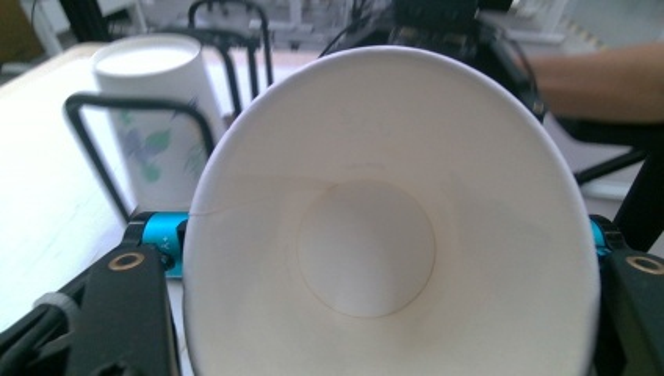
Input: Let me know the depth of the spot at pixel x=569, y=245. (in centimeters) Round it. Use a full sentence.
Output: The distance from the camera to the spot at pixel x=569, y=245 is 7 centimeters.
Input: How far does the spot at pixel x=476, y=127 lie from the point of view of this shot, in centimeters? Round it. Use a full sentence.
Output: The camera sees the spot at pixel x=476, y=127 at a depth of 8 centimeters.
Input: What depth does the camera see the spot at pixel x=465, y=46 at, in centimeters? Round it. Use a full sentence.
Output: The spot at pixel x=465, y=46 sits 19 centimeters from the camera.
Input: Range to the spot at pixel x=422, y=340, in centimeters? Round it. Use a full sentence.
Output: The z-distance from the camera to the spot at pixel x=422, y=340 is 9 centimeters.
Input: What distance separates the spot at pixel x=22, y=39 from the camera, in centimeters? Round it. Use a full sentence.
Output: In camera coordinates, the spot at pixel x=22, y=39 has a depth of 171 centimeters.
